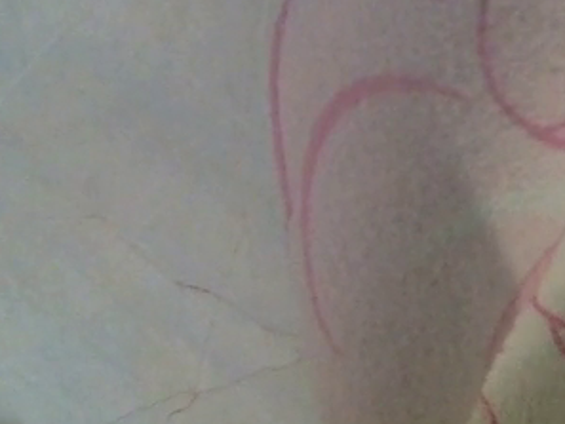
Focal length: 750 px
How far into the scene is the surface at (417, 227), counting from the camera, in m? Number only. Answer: 0.075
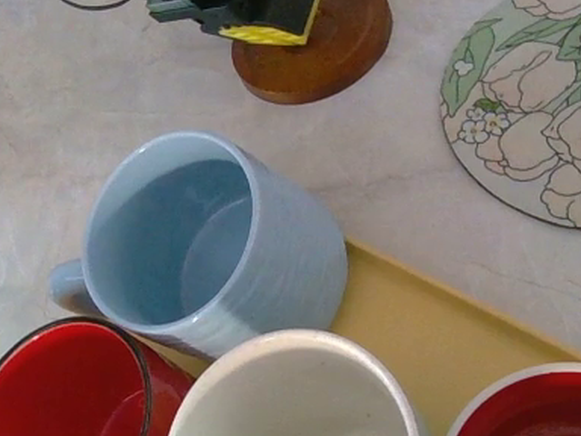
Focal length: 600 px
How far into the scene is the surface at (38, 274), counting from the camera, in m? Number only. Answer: 0.396
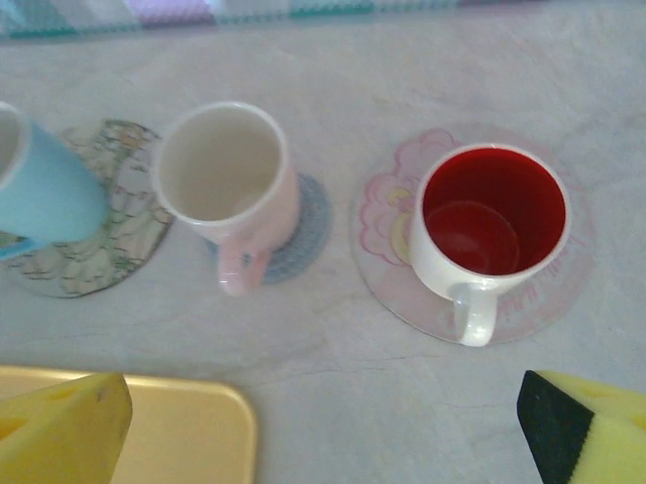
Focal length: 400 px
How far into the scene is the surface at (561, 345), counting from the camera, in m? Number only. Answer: 0.271
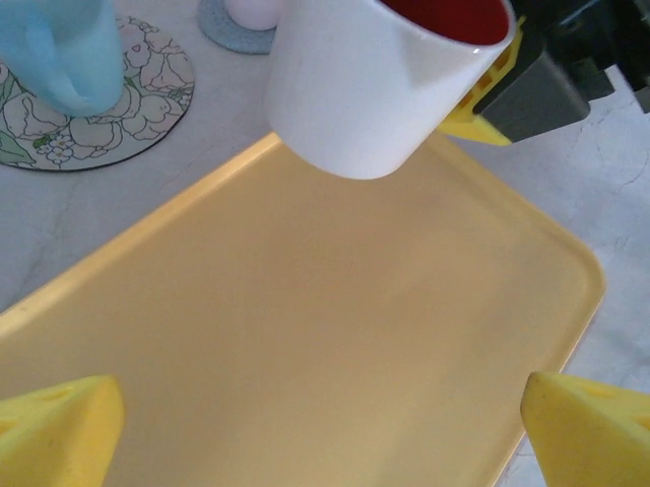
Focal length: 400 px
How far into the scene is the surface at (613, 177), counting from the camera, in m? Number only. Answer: 0.369
